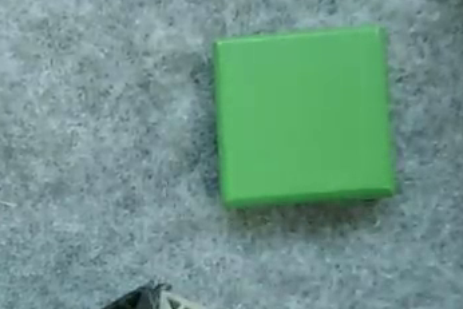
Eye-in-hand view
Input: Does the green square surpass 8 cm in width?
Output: No
